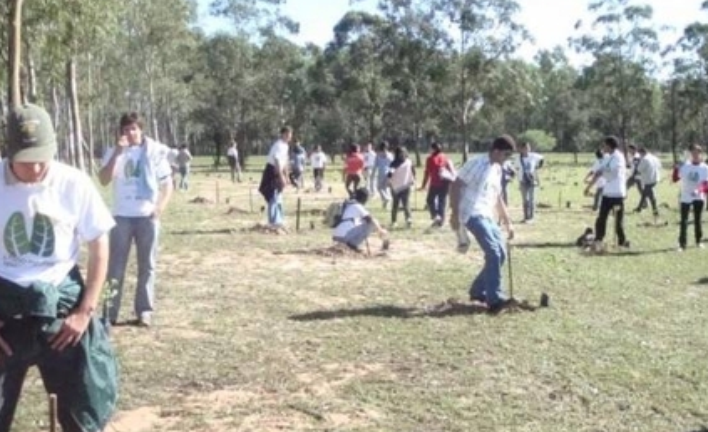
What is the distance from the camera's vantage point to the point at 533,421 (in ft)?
17.8

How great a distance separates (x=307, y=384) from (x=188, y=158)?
23.6m

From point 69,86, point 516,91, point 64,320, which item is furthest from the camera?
point 516,91

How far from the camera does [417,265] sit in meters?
12.1

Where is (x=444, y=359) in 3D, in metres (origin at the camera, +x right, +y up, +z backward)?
(0.82, -1.30, -6.96)

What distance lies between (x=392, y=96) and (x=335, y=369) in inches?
2054

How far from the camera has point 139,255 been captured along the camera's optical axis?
7.58m

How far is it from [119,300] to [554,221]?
1297 cm

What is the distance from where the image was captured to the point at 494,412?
561 centimetres

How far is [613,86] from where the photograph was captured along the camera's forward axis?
54.0 m

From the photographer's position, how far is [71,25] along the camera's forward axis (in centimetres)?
1669

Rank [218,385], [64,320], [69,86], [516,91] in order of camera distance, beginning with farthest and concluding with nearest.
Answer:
[516,91], [69,86], [218,385], [64,320]

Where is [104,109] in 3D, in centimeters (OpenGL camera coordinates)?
(-1666, 713, -5279)

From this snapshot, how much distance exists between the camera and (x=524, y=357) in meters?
6.96

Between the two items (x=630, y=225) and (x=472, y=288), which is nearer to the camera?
(x=472, y=288)

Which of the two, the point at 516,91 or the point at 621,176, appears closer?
the point at 621,176

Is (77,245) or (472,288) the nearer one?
(77,245)

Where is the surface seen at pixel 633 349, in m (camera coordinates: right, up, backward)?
(2.68, -1.28, -7.25)

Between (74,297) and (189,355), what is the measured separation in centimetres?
351

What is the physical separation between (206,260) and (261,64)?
42.6 meters

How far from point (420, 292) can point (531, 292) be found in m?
1.43

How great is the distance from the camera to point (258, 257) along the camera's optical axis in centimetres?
1294

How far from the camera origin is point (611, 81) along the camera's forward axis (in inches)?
2117
